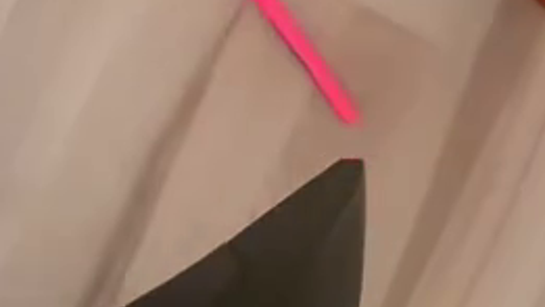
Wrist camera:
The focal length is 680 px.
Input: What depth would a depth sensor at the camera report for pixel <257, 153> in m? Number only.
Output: 0.342
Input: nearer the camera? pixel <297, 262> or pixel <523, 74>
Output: pixel <297, 262>
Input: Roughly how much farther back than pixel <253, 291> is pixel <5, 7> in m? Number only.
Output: 0.268
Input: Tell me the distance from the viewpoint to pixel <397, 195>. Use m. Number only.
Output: 0.343
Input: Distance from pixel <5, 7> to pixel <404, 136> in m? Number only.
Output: 0.195
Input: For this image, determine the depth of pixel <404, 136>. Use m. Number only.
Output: 0.338
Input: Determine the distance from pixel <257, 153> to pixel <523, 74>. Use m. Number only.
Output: 0.140
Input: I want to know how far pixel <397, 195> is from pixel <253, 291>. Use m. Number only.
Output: 0.285
